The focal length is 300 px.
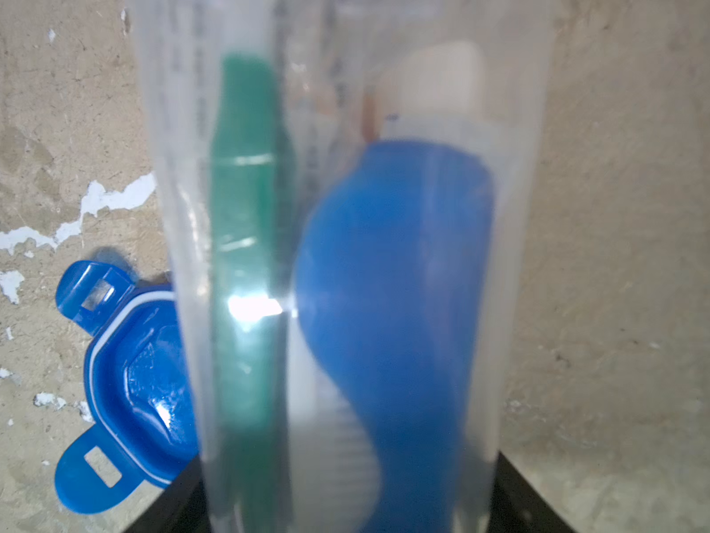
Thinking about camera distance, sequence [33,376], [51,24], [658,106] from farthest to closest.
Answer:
1. [33,376]
2. [51,24]
3. [658,106]

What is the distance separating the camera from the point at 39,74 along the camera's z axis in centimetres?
12.7

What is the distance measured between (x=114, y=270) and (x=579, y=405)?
194 millimetres

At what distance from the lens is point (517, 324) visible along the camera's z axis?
11.2cm

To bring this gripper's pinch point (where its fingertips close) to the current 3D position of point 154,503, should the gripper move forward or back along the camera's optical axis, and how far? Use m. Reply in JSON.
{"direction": "back", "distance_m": 0.033}

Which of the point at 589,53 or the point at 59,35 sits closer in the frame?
the point at 589,53

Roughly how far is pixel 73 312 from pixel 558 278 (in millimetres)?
199

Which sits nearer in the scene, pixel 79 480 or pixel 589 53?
pixel 589 53

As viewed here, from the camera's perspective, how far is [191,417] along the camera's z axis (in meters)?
0.132

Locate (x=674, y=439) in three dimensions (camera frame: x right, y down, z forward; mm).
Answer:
(113, 57, 109)

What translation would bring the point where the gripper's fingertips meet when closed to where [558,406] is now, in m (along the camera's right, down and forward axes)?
(0.077, -0.002, 0.018)

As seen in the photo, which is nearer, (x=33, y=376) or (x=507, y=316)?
(x=507, y=316)

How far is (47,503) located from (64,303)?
11.2 cm

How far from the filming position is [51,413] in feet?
0.482

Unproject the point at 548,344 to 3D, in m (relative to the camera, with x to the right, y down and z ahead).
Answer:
(0.070, 0.026, 0.111)

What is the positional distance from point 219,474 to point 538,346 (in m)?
0.110

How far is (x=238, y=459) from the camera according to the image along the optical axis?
68 mm

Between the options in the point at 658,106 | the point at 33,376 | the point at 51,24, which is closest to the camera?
the point at 658,106

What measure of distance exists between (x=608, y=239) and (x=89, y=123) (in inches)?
8.25

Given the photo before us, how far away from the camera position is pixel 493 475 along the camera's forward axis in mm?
72

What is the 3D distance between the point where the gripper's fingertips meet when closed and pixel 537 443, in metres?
0.075

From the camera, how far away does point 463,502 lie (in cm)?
8.1

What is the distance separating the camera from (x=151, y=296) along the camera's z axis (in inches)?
4.86

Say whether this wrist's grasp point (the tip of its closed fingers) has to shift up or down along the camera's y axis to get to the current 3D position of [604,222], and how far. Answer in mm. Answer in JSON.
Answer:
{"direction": "up", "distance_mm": 64}

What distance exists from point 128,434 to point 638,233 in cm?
21.7

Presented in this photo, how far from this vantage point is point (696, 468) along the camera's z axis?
0.109 metres

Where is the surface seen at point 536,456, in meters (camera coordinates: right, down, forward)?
(0.069, 0.067, 0.117)
